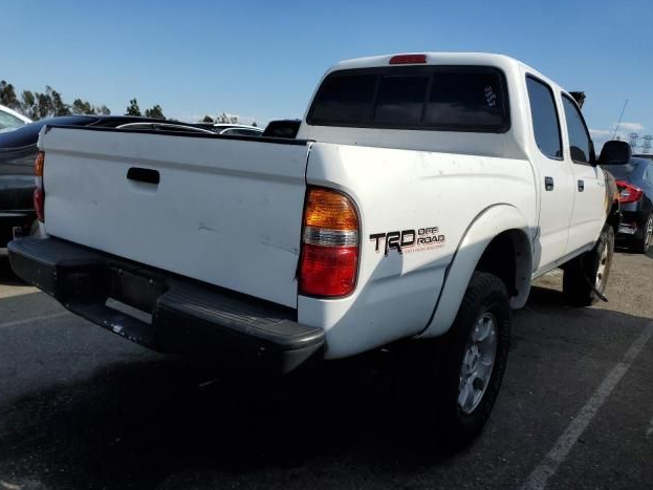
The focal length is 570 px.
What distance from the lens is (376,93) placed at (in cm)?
403

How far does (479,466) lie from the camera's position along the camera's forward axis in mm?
2698

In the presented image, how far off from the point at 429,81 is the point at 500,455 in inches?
93.7

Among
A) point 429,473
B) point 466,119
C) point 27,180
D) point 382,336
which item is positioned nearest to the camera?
point 382,336

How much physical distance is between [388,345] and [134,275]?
1193 mm

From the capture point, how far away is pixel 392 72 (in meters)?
3.99

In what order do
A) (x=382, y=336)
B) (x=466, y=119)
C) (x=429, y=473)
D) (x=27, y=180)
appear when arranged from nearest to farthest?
(x=382, y=336)
(x=429, y=473)
(x=466, y=119)
(x=27, y=180)

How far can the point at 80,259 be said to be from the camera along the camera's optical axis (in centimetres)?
270

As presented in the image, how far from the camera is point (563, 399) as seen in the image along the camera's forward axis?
11.5 feet

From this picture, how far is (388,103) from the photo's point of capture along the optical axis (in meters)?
3.96

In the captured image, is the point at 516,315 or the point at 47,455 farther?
the point at 516,315

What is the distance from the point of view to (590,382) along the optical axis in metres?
3.80

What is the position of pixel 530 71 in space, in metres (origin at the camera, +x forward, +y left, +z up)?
(3.85, -1.39, 1.18)

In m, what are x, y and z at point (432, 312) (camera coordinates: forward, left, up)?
(2.43, -0.45, -0.29)

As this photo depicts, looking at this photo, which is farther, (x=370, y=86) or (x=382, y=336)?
(x=370, y=86)

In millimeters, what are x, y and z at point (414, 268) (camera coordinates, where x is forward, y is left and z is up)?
(2277, -354, -93)

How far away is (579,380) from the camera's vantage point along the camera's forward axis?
3823mm

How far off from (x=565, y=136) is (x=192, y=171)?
304 centimetres

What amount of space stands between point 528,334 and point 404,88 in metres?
2.34

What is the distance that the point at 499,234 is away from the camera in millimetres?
3012

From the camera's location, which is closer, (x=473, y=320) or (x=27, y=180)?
(x=473, y=320)

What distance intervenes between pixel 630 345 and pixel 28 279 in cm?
442

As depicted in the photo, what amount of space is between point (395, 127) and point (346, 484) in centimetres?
234
